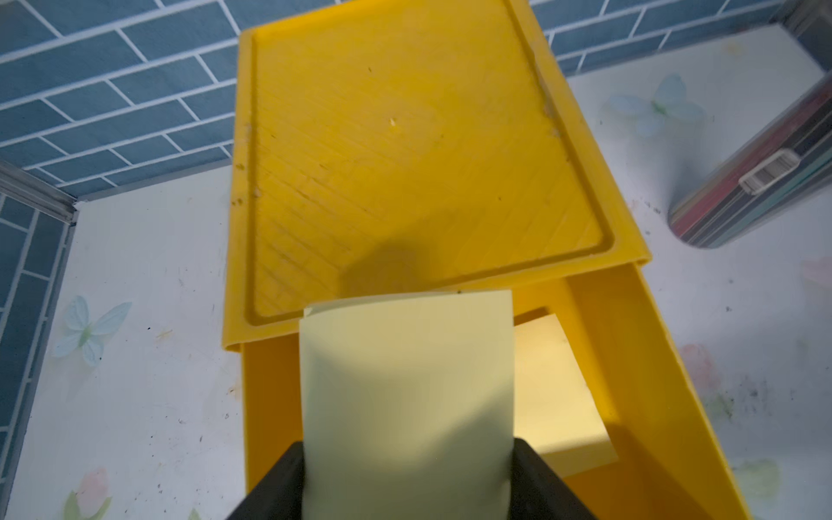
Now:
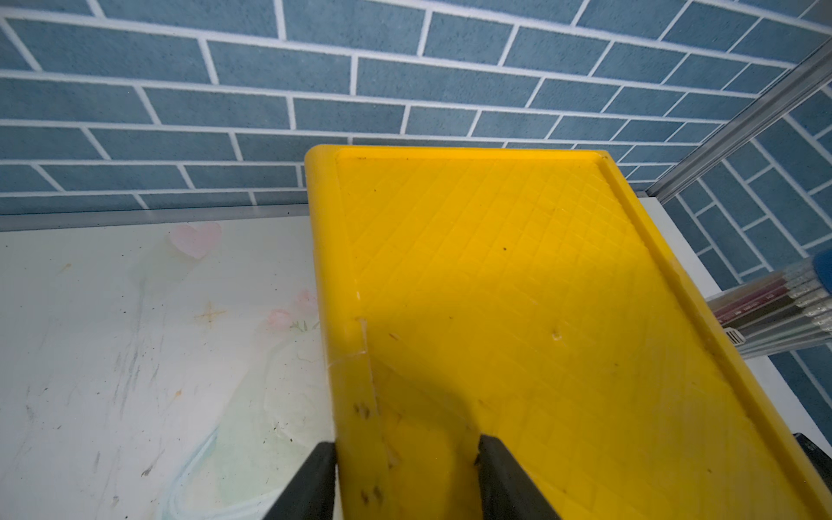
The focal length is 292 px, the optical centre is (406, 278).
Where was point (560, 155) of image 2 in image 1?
out of view
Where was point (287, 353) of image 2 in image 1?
hidden
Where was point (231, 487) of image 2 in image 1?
hidden
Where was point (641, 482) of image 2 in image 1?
[422, 200]
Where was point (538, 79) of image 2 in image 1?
out of view
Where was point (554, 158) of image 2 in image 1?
out of view
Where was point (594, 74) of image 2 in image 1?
out of view
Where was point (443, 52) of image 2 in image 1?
out of view
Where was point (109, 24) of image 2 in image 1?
out of view
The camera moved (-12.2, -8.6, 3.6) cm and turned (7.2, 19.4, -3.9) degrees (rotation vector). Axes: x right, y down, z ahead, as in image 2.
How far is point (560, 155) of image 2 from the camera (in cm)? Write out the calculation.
In image 1: out of view, so can't triangulate
Depth ≈ 17.2 cm
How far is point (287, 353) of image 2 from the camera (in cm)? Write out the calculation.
In image 1: hidden, so can't triangulate
Depth ≈ 30.7 cm
